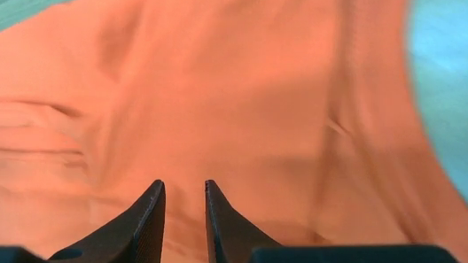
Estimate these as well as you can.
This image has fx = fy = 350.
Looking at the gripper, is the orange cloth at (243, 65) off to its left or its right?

right

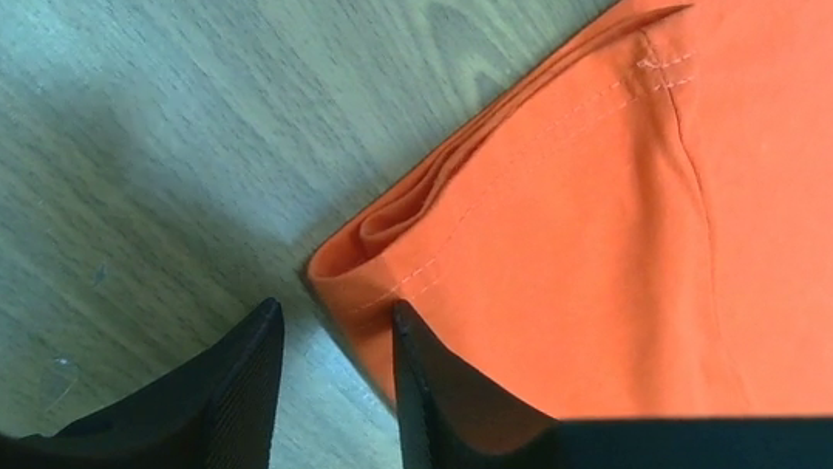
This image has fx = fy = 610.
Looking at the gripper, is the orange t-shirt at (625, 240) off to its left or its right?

right

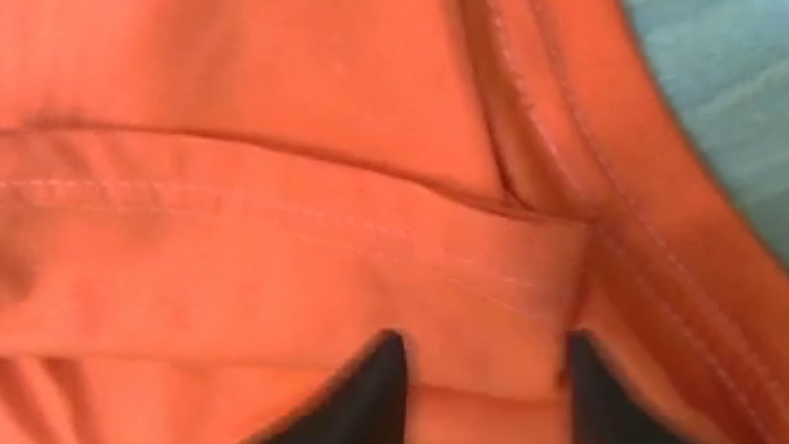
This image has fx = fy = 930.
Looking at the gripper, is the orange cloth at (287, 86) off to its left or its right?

left

